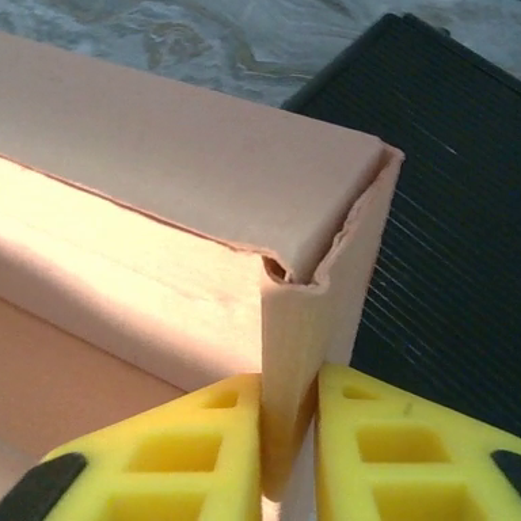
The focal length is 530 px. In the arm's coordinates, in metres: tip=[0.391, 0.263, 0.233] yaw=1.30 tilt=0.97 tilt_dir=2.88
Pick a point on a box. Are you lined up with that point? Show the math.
Box: pixel (120, 129)
Going straight down, the gripper lands at: (288, 396)
Gap right in the picture ~ -0.027 m
Gap up in the picture ~ 0.037 m
Picture right, in the arm's axes = (cos(yaw), sin(yaw)) = (cos(1.30), sin(1.30)) = (0.267, 0.964)
Picture up, in the arm's axes = (-sin(yaw), cos(yaw)) = (-0.964, 0.267)
Move = gap right * picture right + gap up * picture up = -0.027 * (0.267, 0.964) + 0.037 * (-0.964, 0.267) = (-0.043, -0.016) m
Target = tip + move = (0.391, 0.263) + (-0.043, -0.016) = (0.348, 0.247) m
Distance to move = sqrt((-0.043)**2 + (-0.016)**2) = 0.046 m
Lined up (within 0.02 m)? 0.046 >= 0.02, so no
